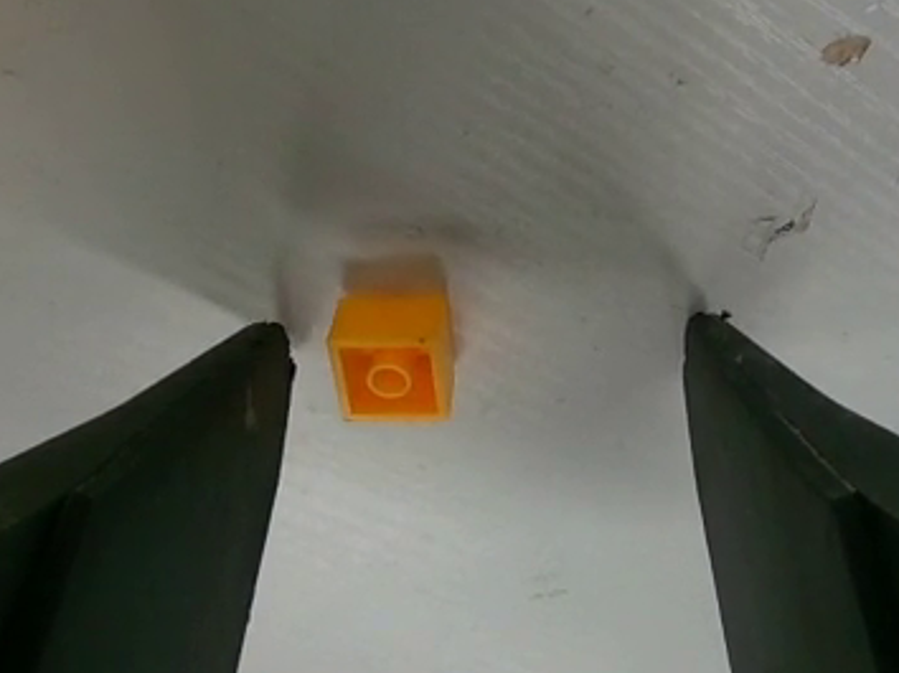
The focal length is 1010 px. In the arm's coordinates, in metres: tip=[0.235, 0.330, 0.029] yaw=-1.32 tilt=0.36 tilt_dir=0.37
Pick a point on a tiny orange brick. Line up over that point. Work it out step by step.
Tiny orange brick: pixel (392, 346)
Where the gripper would land: (486, 327)
Gap right in the image ≈ -0.013 m
Gap up in the image ≈ 0.003 m
Image right, in the arm's axes = (cos(yaw), sin(yaw)) = (cos(-1.32), sin(-1.32)) = (0.248, -0.969)
Image up, in the arm's axes = (-sin(yaw), cos(yaw)) = (0.969, 0.248)
Move = gap right · image right + gap up · image up = -0.013 · (0.248, -0.969) + 0.003 · (0.969, 0.248) = (0.000, 0.013) m
New position = tip + move = (0.235, 0.330) + (0.000, 0.013) = (0.235, 0.343) m
Distance to move = √(0.000² + 0.013²) = 0.013 m
Lined up to begin with (within 0.02 m)? 0.013 < 0.02, so yes
